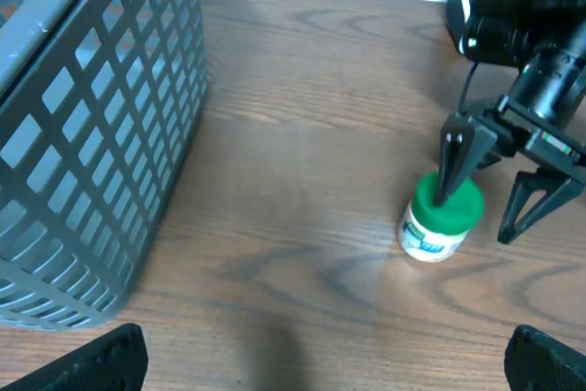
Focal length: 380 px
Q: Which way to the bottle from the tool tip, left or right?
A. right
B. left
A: A
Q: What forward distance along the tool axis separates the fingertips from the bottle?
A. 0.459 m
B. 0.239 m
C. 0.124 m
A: B
